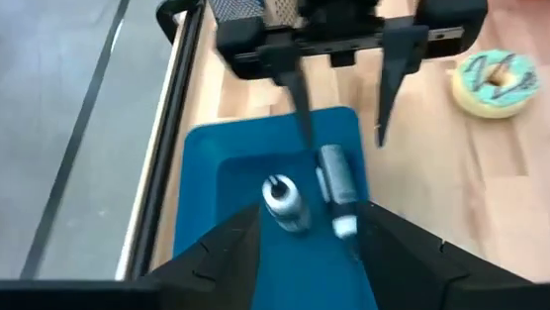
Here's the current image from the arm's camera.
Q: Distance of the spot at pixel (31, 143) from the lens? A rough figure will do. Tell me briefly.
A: It's about 1.8 m away.
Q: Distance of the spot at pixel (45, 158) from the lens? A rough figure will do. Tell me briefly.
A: It's about 1.7 m away.
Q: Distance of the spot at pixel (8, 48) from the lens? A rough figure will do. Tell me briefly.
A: It's about 2.2 m away.
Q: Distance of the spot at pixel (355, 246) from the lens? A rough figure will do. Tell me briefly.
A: It's about 0.3 m away.
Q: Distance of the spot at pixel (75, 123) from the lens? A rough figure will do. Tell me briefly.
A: It's about 1.8 m away.
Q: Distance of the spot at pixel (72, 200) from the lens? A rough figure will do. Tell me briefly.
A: It's about 1.6 m away.
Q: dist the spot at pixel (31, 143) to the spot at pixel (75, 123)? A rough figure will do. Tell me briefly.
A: My estimate is 0.3 m.
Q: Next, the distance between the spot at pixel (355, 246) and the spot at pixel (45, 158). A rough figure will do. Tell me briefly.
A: Roughly 1.9 m in a straight line.
